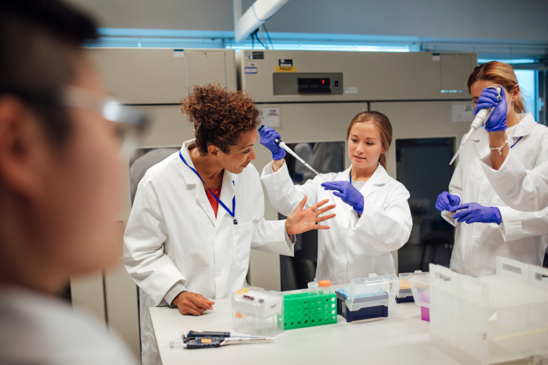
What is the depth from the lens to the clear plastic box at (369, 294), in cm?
121.9
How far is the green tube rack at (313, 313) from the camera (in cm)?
118.0
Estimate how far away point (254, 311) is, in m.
1.110
